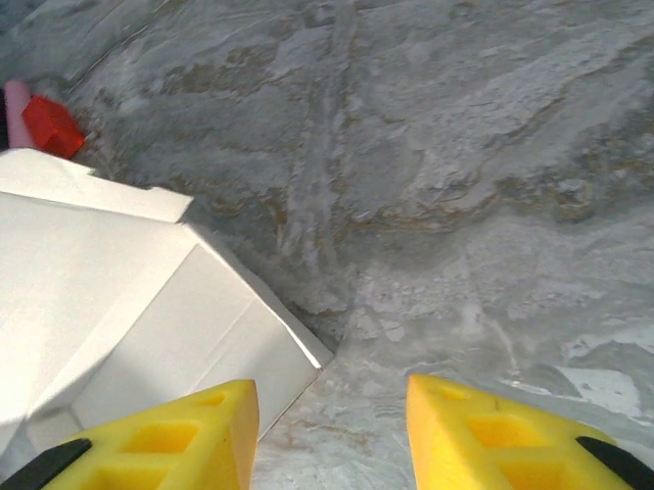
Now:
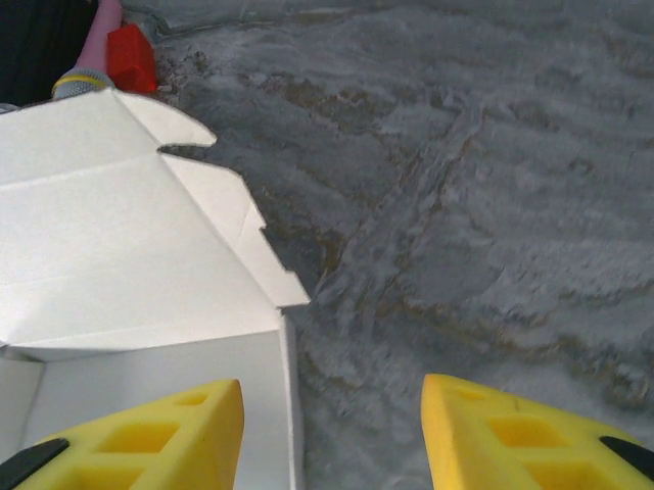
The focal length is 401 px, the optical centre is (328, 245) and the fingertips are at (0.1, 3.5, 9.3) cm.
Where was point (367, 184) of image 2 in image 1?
[282, 132]
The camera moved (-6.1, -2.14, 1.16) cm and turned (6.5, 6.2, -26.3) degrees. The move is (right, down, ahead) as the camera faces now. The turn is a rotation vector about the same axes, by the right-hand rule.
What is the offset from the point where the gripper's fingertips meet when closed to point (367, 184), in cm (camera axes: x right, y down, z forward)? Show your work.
Match in image 1: (282, 132)
Lens distortion: small
With the camera's turn undone = (282, 132) rotated by (-6.5, -6.2, 26.3) degrees = (285, 159)
Disparity in x = 285 - 367 = -82 px
Pixels from centre = 285 - 328 = -43 px
Depth = (focal length * move right - pixels from centre * move ahead) / disparity = (401 * (-6.1) - (-43) * 1.16) / (-82) = (-2446.1 - (-49.88)) / (-82) = -2396.22 / (-82) = 29.2 cm
Right of the camera = (x - centre x) * depth / focal length = (367 - 328) * 29.2 / 401 = 2.8 cm
Down from the camera = (y - centre y) * depth / focal length = (184 - 245) * 29.2 / 401 = -4.4 cm
Offset = (right, down, depth) - fingertips = (2.8, -4.4, 29.2) - (0.1, 3.5, 9.3) = (2.7, -7.9, 19.9) cm
Would the fingertips close on that exact spot? no
